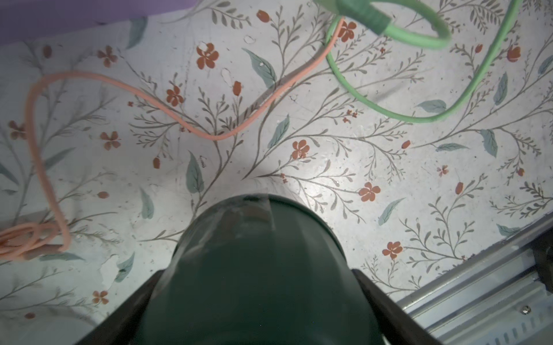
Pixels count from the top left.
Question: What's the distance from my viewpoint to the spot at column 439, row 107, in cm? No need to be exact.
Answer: Close to 16 cm.

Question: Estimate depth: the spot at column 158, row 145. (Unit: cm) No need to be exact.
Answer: Close to 15 cm.

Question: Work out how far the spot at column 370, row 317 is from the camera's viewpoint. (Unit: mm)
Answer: Around 65 mm.

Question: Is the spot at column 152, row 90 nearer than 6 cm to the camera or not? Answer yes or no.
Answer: no

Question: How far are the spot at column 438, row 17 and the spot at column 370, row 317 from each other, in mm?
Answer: It's about 199 mm.

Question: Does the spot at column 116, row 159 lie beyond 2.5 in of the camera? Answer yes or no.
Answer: yes

